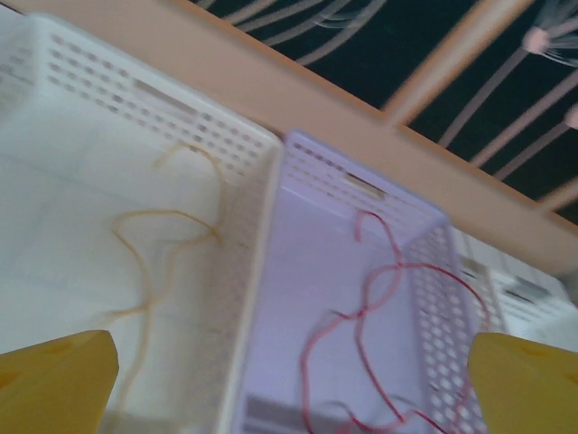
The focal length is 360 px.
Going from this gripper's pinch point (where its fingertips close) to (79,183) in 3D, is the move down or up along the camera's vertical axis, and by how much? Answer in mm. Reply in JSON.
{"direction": "up", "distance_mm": 67}

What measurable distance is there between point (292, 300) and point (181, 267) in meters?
0.121

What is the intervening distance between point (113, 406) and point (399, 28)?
45.7cm

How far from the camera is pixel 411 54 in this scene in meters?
0.426

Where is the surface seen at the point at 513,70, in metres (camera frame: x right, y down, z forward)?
(0.278, -0.183, 0.434)

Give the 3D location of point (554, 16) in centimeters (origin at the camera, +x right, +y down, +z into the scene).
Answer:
(29.2, -22.0, 38.7)

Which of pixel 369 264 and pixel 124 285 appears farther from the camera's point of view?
pixel 369 264

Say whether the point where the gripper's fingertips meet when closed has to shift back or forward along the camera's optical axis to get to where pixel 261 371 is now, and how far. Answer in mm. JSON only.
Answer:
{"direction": "forward", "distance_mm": 227}

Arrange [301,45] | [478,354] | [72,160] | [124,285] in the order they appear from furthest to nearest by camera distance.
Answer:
1. [301,45]
2. [72,160]
3. [124,285]
4. [478,354]

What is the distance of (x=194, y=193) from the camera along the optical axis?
0.389 metres

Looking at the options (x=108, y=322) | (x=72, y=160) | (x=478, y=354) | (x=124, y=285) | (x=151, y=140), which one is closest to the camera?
(x=478, y=354)

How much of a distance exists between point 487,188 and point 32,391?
65.1cm

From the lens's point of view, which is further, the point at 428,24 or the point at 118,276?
the point at 428,24

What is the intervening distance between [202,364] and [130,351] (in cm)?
5.7

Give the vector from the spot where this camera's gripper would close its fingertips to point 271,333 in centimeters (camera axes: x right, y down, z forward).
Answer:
(-1.7, 7.6, 25.2)

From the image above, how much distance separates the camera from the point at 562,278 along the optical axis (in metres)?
0.769

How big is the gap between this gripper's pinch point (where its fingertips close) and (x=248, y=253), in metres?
0.217

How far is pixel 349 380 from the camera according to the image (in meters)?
0.361

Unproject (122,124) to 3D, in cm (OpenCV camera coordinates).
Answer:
(-17.7, -10.1, 38.0)

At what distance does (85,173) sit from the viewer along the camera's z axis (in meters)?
0.338

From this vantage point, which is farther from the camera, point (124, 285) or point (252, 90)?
point (252, 90)

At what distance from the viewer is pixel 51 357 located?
0.075 m

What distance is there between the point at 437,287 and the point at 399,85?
260 millimetres

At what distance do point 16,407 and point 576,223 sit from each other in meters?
0.823

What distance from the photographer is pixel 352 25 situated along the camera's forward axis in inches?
15.90

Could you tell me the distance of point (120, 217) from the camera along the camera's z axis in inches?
13.06

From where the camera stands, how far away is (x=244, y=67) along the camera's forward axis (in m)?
0.447
